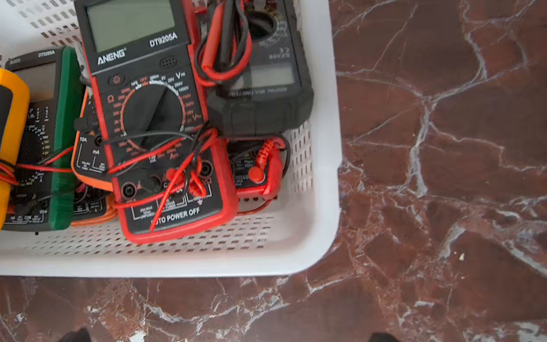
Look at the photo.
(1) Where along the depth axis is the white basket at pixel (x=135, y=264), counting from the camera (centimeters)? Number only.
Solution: 20.0
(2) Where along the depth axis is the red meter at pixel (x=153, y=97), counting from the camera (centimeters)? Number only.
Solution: 19.8
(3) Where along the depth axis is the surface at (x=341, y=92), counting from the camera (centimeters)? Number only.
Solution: 30.2
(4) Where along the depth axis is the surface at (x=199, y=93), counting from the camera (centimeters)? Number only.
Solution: 20.0
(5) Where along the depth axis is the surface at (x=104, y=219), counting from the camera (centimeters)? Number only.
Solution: 28.3
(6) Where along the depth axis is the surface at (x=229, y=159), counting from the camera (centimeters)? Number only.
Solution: 23.0
